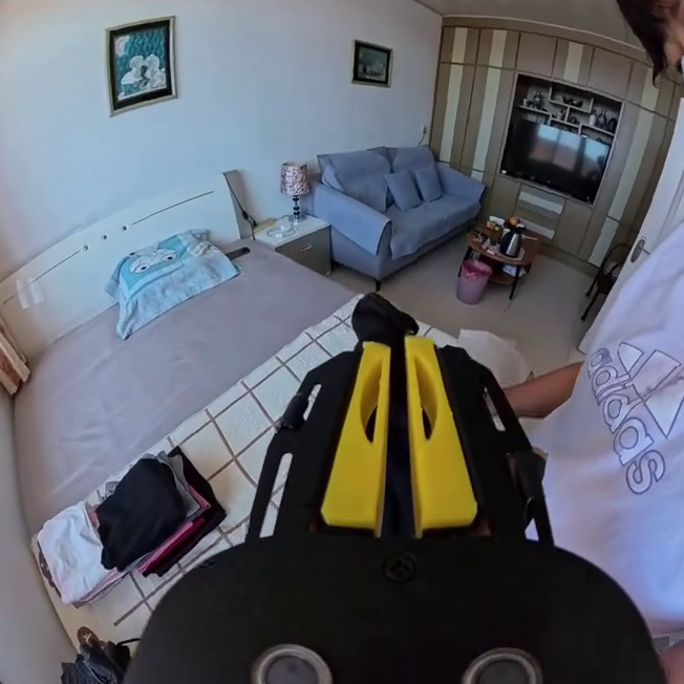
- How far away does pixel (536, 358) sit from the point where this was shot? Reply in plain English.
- The photo places pixel (536, 358) at a depth of 1.92 m.
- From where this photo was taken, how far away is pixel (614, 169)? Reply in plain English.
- The z-distance from the camera to pixel (614, 169) is 1.99 m.
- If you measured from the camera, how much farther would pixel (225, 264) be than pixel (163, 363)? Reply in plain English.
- Subtracting the depth of pixel (163, 363) from that of pixel (225, 264) gives 0.54 m.
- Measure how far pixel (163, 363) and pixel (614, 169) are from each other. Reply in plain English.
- Pixel (163, 363) and pixel (614, 169) sit about 4.39 m from each other.
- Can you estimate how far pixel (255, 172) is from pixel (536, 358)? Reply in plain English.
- The real-world distance between pixel (536, 358) and pixel (255, 172) is approximately 2.67 m.
